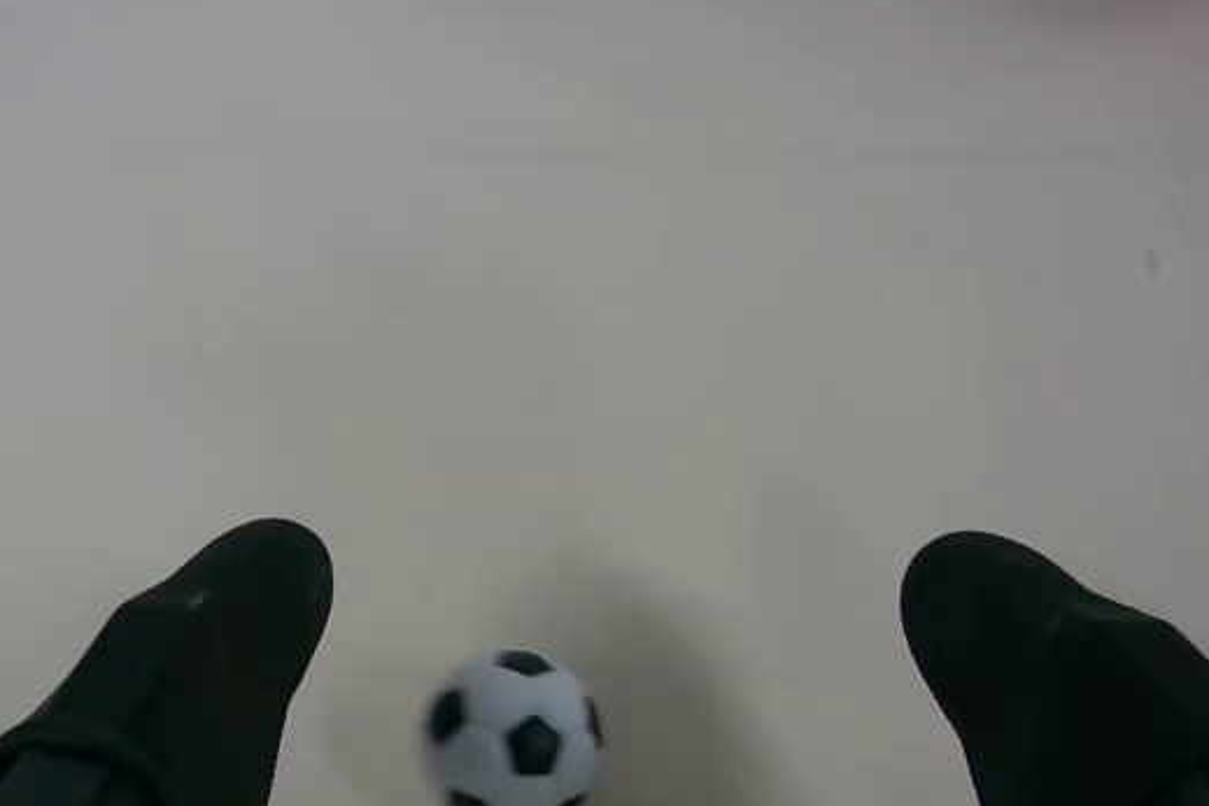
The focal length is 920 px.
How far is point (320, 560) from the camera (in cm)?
10.1
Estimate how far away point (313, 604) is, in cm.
9.8
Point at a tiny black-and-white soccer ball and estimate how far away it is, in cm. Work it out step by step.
Pixel: (513, 746)
Edges: (434, 782), (591, 704)
Span in pixels = √((591 − 434)² + (782 − 704)²) = 175 px
Actual span ≈ 2.1 cm
Depth = focal length × actual span ÷ span in pixels = 920 × 2.1 ÷ 175 = 11.0 cm
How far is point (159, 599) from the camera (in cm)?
7.5
